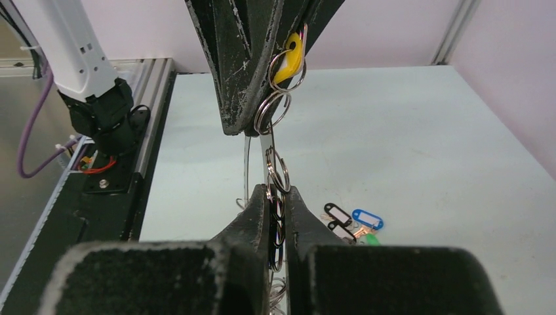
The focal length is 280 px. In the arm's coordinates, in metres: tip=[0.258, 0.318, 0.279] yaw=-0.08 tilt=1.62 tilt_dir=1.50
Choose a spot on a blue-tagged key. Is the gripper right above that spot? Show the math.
Blue-tagged key: pixel (364, 216)
Where the gripper would land: (279, 191)
Offset right in the picture ≈ 0.139 m
Offset up in the picture ≈ 0.141 m (measured in the arm's xy plane; from this camera angle, the point appears below the landing spot)
Picture right, in the arm's axes = (cos(yaw), sin(yaw)) = (cos(-0.08), sin(-0.08)) = (0.997, -0.080)
Picture up, in the arm's axes = (-sin(yaw), cos(yaw)) = (0.080, 0.997)
Move = offset right × picture right + offset up × picture up = 0.139 × (0.997, -0.080) + 0.141 × (0.080, 0.997) = (0.150, 0.129) m
Goal = tip + move = (0.258, 0.318) + (0.150, 0.129) = (0.408, 0.447) m
Length of the move = √(0.150² + 0.129²) = 0.198 m
Lined up (within 0.02 m)? 0.198 ≥ 0.02, so no
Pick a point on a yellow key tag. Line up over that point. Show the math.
Yellow key tag: pixel (290, 67)
Where the gripper would land: (279, 191)
Offset right in the picture ≈ 0.002 m
Offset up in the picture ≈ 0.016 m
Picture right, in the arm's axes = (cos(yaw), sin(yaw)) = (cos(-0.08), sin(-0.08)) = (0.997, -0.080)
Picture up, in the arm's axes = (-sin(yaw), cos(yaw)) = (0.080, 0.997)
Move = offset right × picture right + offset up × picture up = 0.002 × (0.997, -0.080) + 0.016 × (0.080, 0.997) = (0.003, 0.016) m
Goal = tip + move = (0.258, 0.318) + (0.003, 0.016) = (0.261, 0.334) m
Length of the move = √(0.003² + 0.016²) = 0.016 m
Lined up already (within 0.02 m)? 0.016 < 0.02, so yes
